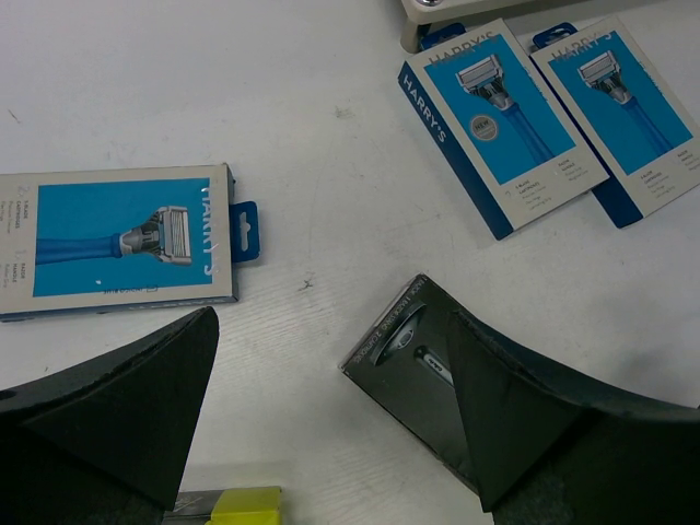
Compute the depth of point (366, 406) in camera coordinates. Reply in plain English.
Around 35.9 cm.
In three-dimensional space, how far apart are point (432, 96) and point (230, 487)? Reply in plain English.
Close to 37.4 cm.
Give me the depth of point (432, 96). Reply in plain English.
Roughly 39.2 cm.
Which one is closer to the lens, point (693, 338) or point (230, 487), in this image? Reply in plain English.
The closer one is point (230, 487).
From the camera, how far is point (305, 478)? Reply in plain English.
It's about 34.2 cm away.
